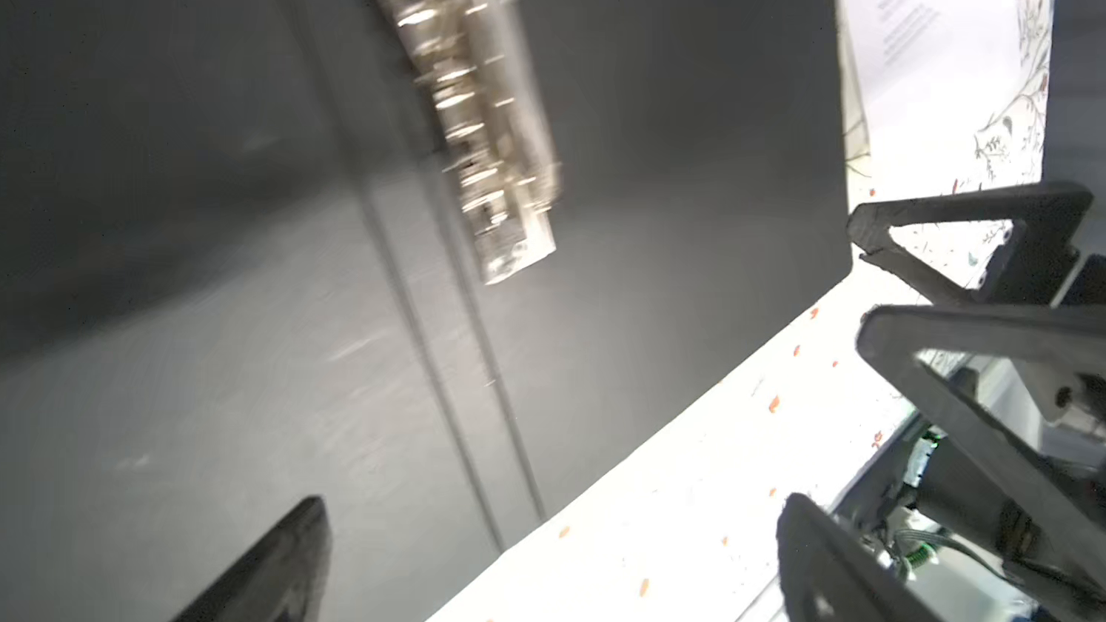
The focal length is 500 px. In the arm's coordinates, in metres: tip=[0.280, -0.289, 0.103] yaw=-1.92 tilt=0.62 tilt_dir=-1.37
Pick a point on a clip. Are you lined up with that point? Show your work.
Clip: at (467, 48)
Spot straight below the gripper: (411, 364)
Gap right in the image ≈ 0.021 m
Gap up in the image ≈ 0.097 m
Image right, in the arm's axes = (cos(yaw), sin(yaw)) = (cos(-1.92), sin(-1.92)) = (-0.342, -0.940)
Image up, in the arm's axes = (-sin(yaw), cos(yaw)) = (0.940, -0.342)
Move = gap right × image right + gap up × image up = 0.021 × (-0.342, -0.940) + 0.097 × (0.940, -0.342) = (0.084, -0.053) m
Target = tip + move = (0.280, -0.289) + (0.084, -0.053) = (0.364, -0.342) m
Length of the move = √(0.084² + (-0.053)²) = 0.099 m
Lined up (within 0.02 m)? 0.099 ≥ 0.02, so no
